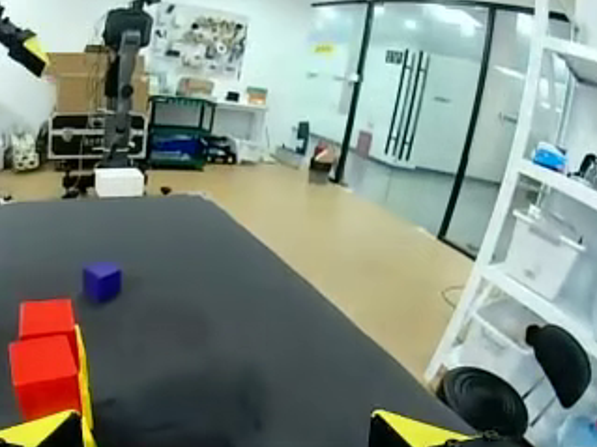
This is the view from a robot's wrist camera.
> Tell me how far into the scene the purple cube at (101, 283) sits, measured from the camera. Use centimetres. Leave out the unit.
38
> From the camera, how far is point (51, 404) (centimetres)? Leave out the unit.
13
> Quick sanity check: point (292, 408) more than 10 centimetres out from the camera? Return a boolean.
true
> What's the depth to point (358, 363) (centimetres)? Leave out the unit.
38
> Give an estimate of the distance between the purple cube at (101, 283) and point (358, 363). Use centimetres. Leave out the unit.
28
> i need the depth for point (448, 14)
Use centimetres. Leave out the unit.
303
